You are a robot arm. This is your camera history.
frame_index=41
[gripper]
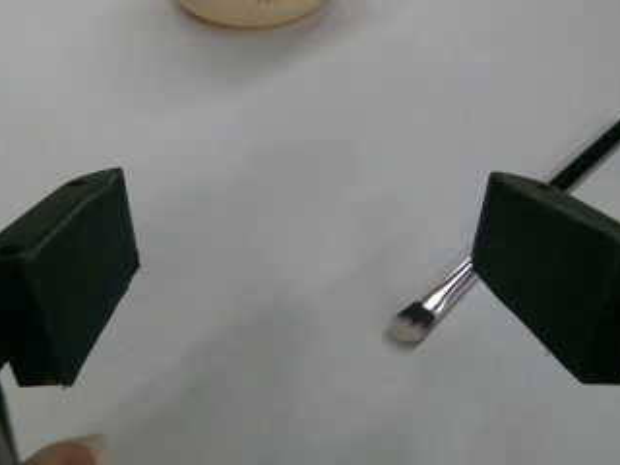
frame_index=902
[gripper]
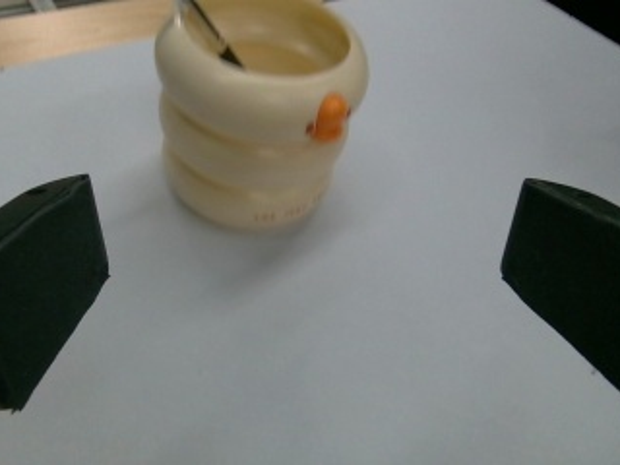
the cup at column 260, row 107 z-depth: 17.1 centimetres
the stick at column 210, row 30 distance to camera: 21.5 centimetres
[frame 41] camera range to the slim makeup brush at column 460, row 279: 15.3 centimetres
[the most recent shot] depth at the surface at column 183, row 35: 17.5 centimetres
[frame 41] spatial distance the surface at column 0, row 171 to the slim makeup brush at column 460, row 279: 19.0 centimetres
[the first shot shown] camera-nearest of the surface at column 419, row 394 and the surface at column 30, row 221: the surface at column 30, row 221
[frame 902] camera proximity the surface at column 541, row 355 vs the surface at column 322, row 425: the surface at column 322, row 425
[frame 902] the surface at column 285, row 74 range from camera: 25.7 centimetres
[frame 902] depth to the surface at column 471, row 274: 26.3 centimetres
